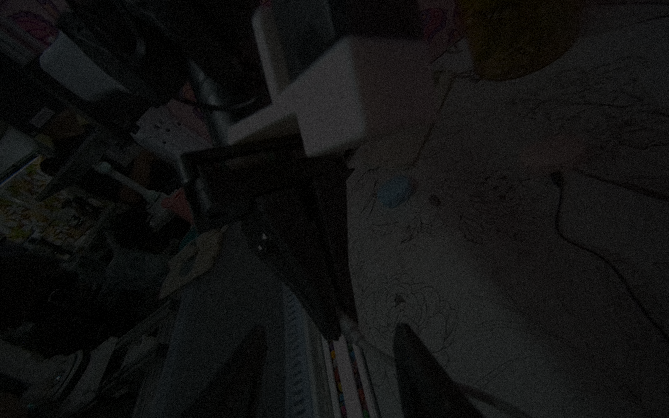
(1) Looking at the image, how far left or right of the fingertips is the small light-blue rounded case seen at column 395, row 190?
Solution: Right 10.9 centimeters
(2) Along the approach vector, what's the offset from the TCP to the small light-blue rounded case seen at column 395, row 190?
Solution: 30.2 centimeters
